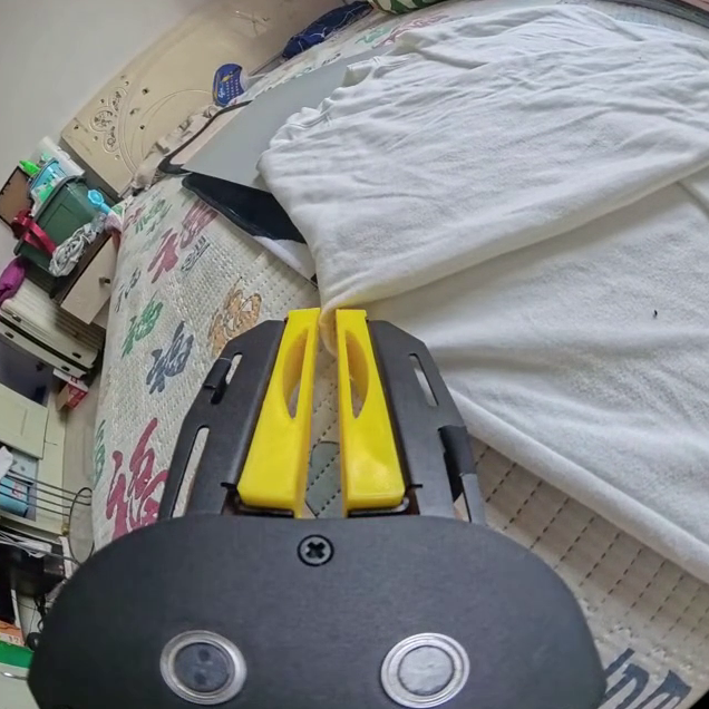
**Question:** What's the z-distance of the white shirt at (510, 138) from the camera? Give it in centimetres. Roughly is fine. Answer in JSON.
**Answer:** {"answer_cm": 19}

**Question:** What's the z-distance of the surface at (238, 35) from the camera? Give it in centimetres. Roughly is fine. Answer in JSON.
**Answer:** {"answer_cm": 131}

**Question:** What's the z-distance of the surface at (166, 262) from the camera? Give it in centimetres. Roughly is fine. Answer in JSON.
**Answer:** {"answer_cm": 53}

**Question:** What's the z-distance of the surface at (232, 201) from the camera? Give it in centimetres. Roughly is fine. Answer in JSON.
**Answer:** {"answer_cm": 43}

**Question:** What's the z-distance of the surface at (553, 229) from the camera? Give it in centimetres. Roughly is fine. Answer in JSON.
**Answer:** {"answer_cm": 15}

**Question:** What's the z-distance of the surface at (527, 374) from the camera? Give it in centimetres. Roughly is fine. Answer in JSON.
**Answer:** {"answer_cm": 14}

